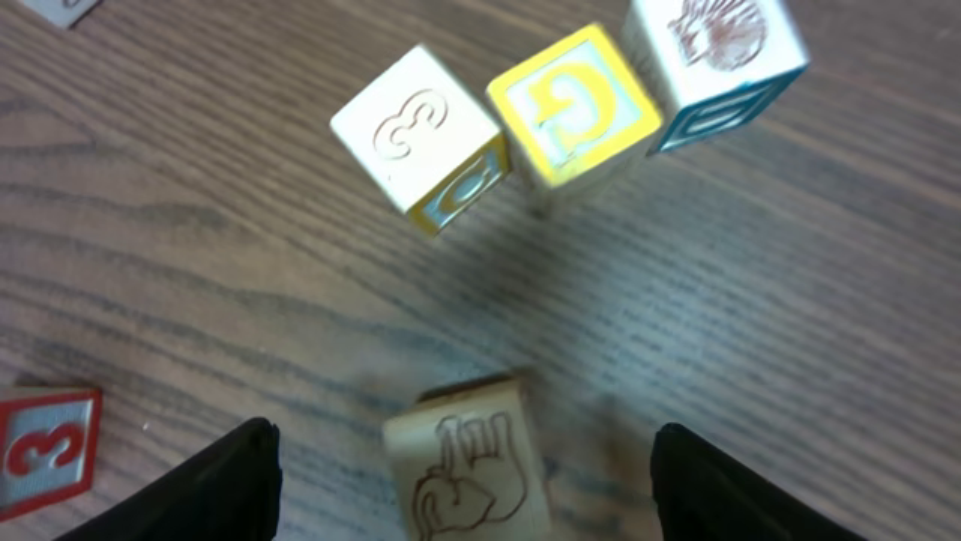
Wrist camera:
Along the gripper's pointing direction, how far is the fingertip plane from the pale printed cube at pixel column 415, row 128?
0.042 meters or so.
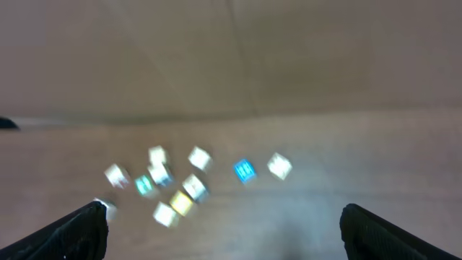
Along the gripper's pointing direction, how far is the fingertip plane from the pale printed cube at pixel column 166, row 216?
0.250 meters or so.
